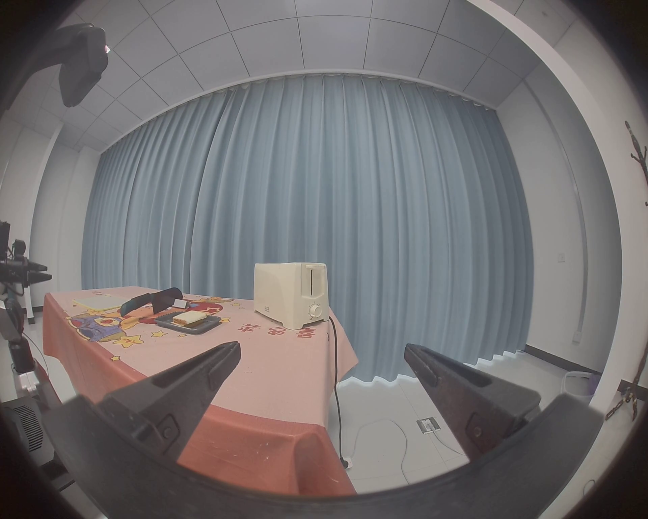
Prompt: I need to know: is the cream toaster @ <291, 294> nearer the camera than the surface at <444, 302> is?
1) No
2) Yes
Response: 2) Yes

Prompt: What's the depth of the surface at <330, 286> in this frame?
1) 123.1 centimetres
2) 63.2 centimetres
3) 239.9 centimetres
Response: 1) 123.1 centimetres

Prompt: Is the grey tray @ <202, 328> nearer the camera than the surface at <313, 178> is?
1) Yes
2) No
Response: 1) Yes

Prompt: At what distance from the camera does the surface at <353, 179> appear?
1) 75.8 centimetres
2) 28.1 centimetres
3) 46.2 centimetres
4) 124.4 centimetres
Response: 4) 124.4 centimetres

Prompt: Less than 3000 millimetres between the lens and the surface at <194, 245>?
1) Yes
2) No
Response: 1) Yes

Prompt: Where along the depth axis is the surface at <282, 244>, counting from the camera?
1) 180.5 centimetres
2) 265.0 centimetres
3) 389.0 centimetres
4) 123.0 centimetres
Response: 4) 123.0 centimetres

